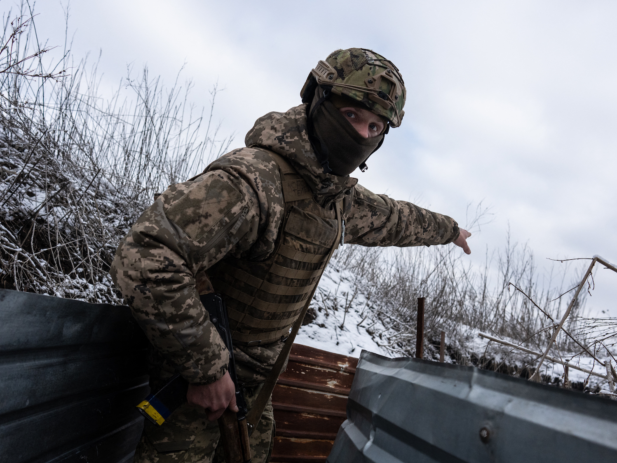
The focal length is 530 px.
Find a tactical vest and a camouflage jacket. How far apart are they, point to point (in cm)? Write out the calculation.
Tactical vest: pixel (282, 269), depth ≈ 135.5 cm
Camouflage jacket: pixel (240, 234), depth ≈ 121.9 cm
Offset across the image ≈ 11.8 cm
Depth offset = 135.5 − 121.9 = 13.6 cm
Distance = √(offset across the image² + depth offset²) = √(11.8² + 13.6²) = 18.0 cm
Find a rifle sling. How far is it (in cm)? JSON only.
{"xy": [289, 341], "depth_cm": 147.3}
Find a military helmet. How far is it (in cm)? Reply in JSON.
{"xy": [362, 81], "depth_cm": 142.7}
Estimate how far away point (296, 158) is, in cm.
135.7
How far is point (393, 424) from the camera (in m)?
0.952
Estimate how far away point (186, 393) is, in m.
1.236
